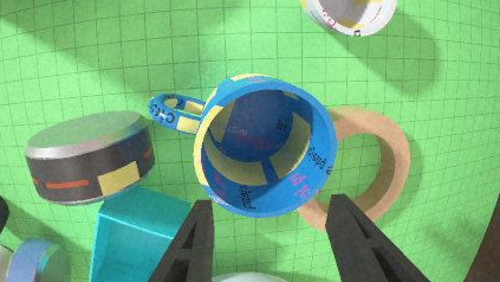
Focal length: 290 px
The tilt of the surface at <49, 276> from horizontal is 90 deg.
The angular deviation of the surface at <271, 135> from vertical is 90 deg.
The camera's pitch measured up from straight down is 21 deg.
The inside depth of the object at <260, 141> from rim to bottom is 7.4 cm.
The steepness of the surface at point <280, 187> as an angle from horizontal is 88 deg.
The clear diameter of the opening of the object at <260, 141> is 6.7 cm.
